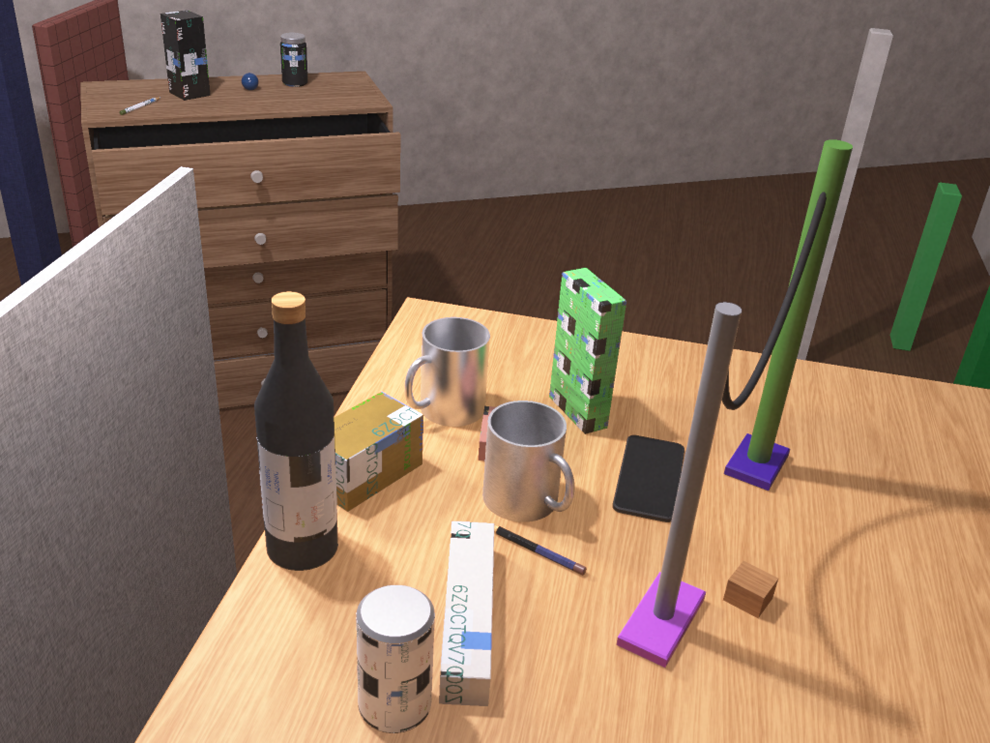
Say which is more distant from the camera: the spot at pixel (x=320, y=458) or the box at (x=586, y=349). The box at (x=586, y=349), I'd say.
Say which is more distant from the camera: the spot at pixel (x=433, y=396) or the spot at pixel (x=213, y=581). The spot at pixel (x=213, y=581), I'd say.
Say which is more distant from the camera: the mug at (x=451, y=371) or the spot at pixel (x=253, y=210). The spot at pixel (x=253, y=210), I'd say.
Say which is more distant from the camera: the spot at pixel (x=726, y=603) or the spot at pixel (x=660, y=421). The spot at pixel (x=660, y=421), I'd say.
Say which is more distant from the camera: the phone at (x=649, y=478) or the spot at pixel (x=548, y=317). The spot at pixel (x=548, y=317), I'd say.
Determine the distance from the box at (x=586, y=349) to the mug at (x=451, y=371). Approximately 0.17 meters.
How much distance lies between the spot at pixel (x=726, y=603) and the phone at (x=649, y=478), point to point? Around 0.20 meters, point to point.
